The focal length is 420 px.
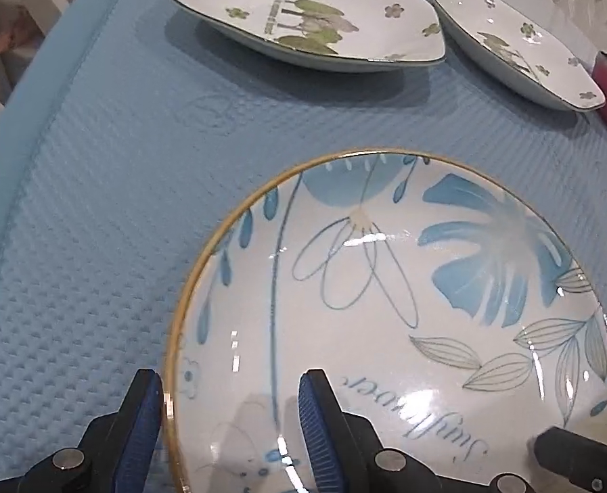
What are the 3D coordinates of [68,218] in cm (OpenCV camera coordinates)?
(-9.7, -1.3, 15.3)

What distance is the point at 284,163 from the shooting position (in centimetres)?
19.4

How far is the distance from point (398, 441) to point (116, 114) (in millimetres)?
197

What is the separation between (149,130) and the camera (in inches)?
7.40

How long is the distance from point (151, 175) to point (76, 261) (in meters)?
0.05

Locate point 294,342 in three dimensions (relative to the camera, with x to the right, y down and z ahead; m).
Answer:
(-0.003, 0.034, 0.146)

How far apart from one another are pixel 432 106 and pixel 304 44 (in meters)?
0.09

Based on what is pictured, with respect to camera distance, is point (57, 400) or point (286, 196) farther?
point (286, 196)

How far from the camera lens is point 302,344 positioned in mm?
146

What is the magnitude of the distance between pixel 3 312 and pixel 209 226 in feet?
0.30

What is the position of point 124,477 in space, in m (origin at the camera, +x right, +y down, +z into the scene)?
(-0.035, 0.047, 0.069)

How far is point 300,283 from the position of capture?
15.6 cm

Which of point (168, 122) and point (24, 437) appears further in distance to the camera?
point (168, 122)

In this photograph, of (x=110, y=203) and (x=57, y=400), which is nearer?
(x=57, y=400)

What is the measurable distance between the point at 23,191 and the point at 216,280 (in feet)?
0.34

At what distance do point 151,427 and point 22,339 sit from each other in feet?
0.24

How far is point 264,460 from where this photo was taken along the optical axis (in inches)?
4.73

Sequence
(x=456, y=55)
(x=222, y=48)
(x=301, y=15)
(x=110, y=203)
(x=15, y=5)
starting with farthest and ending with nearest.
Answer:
(x=15, y=5) → (x=456, y=55) → (x=301, y=15) → (x=222, y=48) → (x=110, y=203)

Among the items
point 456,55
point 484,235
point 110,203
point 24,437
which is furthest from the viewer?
point 456,55

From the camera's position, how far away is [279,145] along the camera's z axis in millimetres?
199

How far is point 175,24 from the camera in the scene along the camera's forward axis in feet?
0.79

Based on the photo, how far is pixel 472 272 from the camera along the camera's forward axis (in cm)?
18.2

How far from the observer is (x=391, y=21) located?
0.29m
